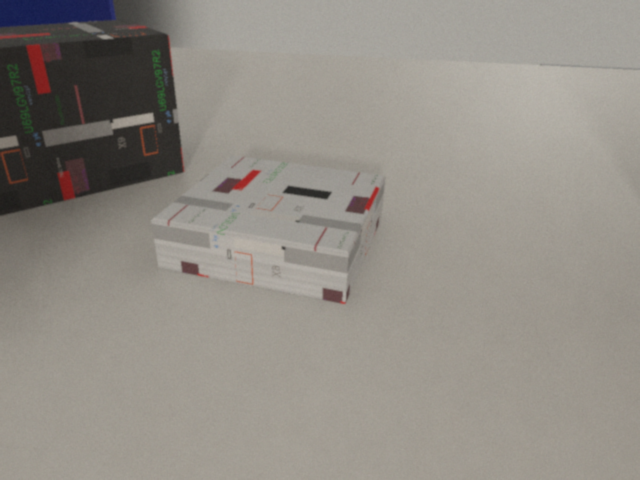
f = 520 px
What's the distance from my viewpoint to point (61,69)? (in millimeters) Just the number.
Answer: 254
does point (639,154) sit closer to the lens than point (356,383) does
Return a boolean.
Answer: False
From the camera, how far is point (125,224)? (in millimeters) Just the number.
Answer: 260
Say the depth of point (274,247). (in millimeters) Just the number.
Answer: 203
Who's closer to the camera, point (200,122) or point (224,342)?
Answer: point (224,342)
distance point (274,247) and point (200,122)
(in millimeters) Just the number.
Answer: 234
